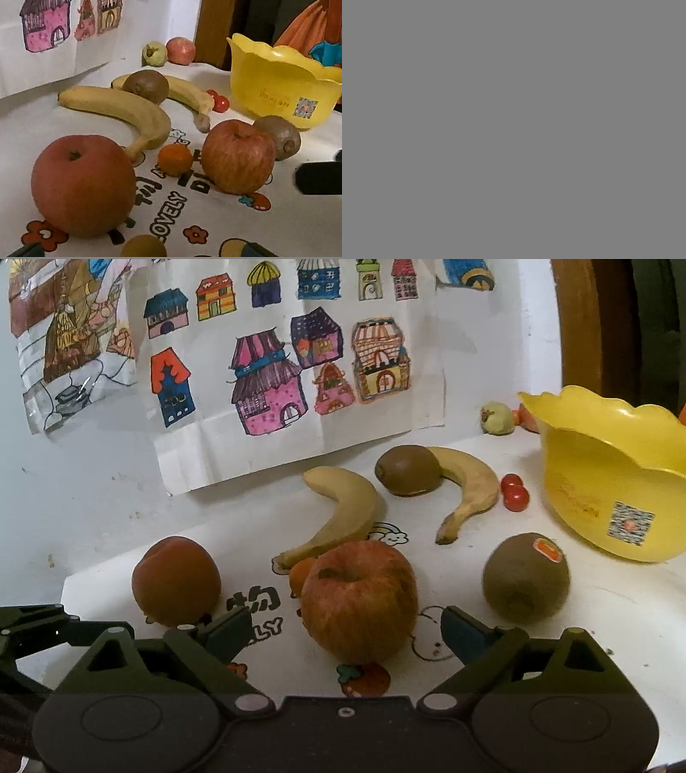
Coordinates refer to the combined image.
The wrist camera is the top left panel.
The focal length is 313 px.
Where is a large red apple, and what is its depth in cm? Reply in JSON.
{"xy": [83, 186], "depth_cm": 17.6}
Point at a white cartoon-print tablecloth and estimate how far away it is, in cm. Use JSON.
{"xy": [329, 227], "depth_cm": 24.7}
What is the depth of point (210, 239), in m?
0.22
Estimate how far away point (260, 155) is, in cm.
24.0
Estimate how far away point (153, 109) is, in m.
0.34
